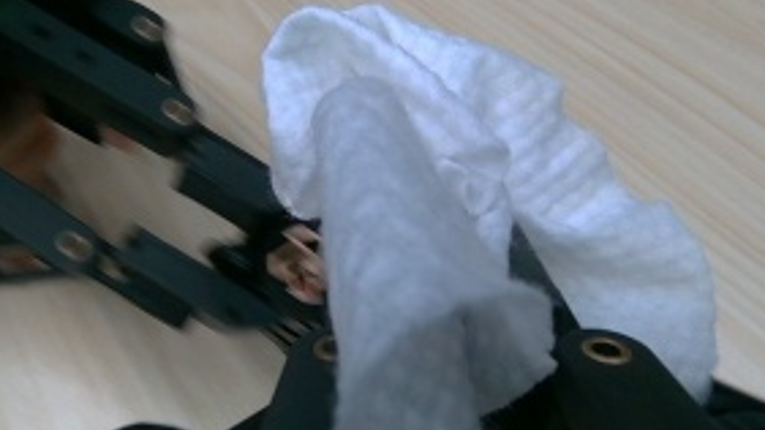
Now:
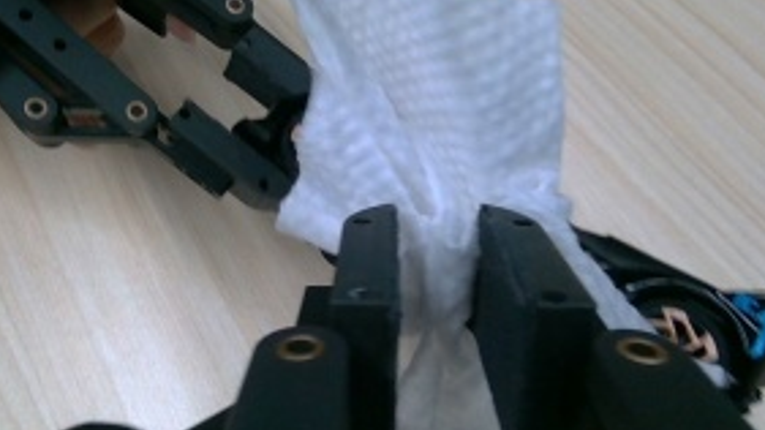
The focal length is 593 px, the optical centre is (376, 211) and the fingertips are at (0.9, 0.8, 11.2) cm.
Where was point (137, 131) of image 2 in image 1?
[74, 268]
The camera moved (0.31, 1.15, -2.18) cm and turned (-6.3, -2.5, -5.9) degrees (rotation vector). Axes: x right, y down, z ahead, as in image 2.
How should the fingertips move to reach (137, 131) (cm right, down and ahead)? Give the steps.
Same point in image 1: (74, 268)
Lens distortion: small
Corrected for the turn = (74, 268) rotated by (6.3, 2.5, 5.9) degrees = (106, 173)
Parallax in y = 173 - 131 = 42 px
Pixels from centre = 173 - 211 = -38 px
Depth = (focal length · move down - pixels from centre · move ahead) / parallax = (593 · 1.15 - (-38) · (-2.18)) / 42 = (681.95 - 82.84) / 42 = 599.11 / 42 = 14.3 cm
Right of the camera = (x - centre x) · depth / focal length = (137 - 376) · 14.3 / 593 = -5.8 cm
Down from the camera = (y - centre y) · depth / focal length = (131 - 211) · 14.3 / 593 = -1.9 cm
From the fingertips = (right, down, depth) - fingertips = (-5.8, -1.9, 14.3) - (0.9, 0.8, 11.2) = (-6.7, -2.7, 3.1) cm
Between the fingers? no
